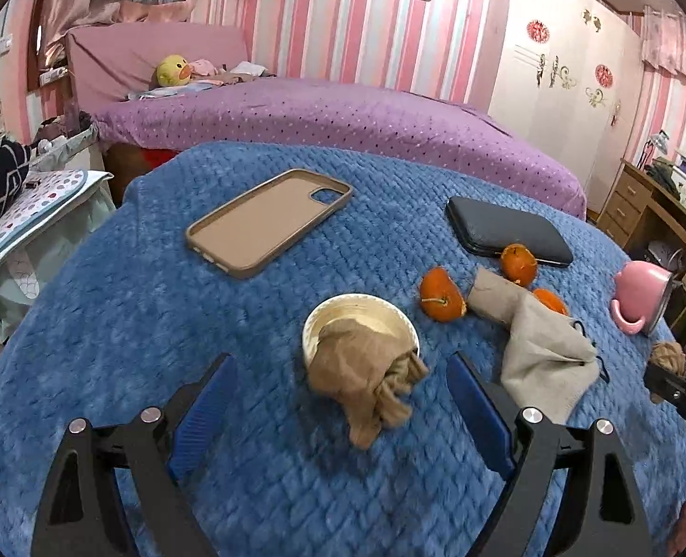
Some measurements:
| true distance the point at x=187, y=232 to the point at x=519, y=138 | 154 centimeters |
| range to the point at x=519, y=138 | 114 centimeters |
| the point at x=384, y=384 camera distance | 10 centimeters |
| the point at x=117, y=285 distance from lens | 16 centimeters |
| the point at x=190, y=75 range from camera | 130 centimeters |
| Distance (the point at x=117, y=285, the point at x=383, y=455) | 20 centimeters |
